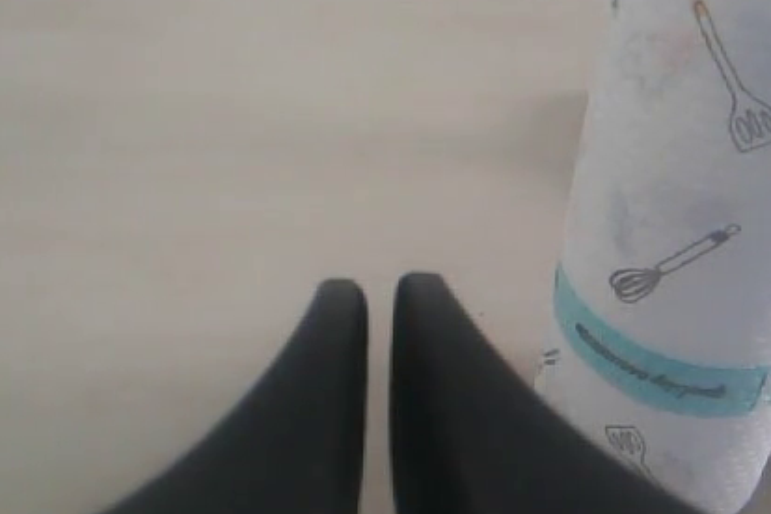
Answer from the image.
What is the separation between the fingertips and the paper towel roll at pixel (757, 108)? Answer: about 13.3 cm
